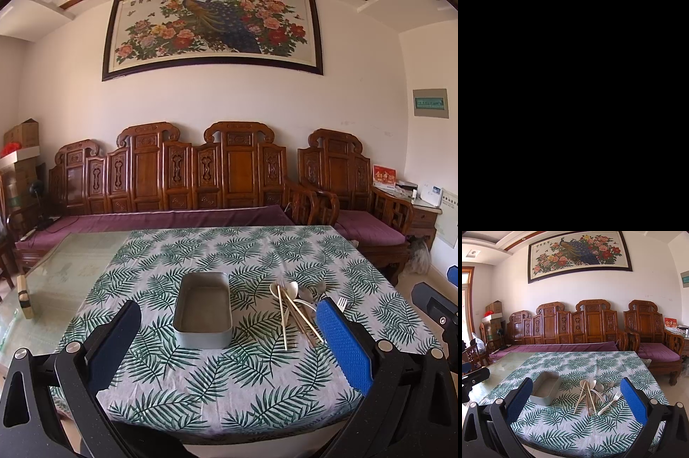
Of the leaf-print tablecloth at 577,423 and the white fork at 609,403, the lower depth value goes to the leaf-print tablecloth.
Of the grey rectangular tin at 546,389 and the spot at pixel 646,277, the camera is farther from the spot at pixel 646,277.
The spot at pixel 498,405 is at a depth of 5.8 cm.
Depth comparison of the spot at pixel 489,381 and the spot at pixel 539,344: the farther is the spot at pixel 539,344.
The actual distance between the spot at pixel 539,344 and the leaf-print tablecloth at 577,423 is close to 159.1 cm.
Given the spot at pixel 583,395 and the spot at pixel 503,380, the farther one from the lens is the spot at pixel 503,380.
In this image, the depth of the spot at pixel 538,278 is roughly 157.4 cm.
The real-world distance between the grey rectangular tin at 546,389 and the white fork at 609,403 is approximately 32.5 cm.
